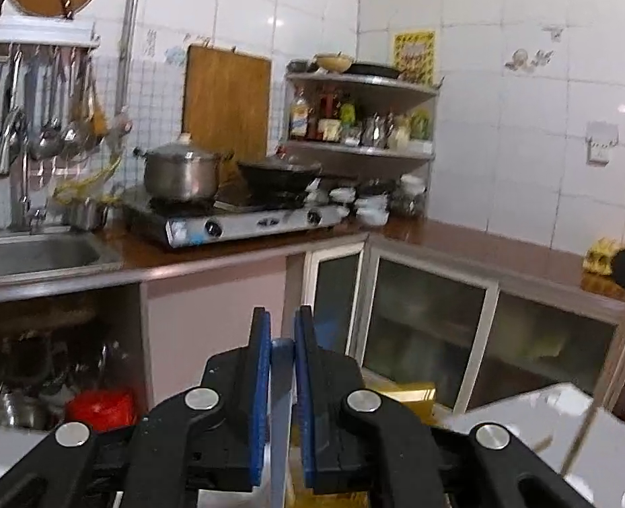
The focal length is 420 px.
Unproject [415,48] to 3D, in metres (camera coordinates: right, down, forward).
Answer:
(0.553, -1.049, 1.928)

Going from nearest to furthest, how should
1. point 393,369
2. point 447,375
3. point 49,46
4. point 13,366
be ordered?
point 49,46 → point 13,366 → point 447,375 → point 393,369

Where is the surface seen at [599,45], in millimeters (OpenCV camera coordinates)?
(1259, -845, 1298)

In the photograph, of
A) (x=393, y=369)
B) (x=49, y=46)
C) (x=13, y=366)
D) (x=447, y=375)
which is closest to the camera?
(x=49, y=46)

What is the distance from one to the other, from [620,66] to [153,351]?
2039 millimetres

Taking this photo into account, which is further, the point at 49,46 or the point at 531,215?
the point at 531,215

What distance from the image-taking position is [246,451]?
0.224 ft

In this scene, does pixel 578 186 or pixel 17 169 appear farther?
pixel 578 186

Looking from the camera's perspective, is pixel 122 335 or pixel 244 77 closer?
pixel 122 335

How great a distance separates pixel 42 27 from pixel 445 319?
1730mm

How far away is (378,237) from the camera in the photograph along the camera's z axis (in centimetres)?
158.1

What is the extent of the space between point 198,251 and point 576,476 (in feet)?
3.362

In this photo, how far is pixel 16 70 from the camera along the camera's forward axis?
0.962m

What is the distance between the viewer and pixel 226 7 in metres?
1.523

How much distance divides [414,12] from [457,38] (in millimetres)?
302

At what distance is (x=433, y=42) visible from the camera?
1851 mm

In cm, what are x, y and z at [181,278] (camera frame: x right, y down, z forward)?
(-35.6, 7.1, 109.8)

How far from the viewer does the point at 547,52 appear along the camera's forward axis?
147.6 cm

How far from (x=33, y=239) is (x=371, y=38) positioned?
6.436 feet

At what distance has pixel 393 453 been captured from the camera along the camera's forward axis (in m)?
0.065

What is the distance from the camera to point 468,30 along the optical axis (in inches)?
67.35

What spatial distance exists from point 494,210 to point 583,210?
0.435 metres

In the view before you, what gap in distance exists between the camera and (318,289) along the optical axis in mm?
1498
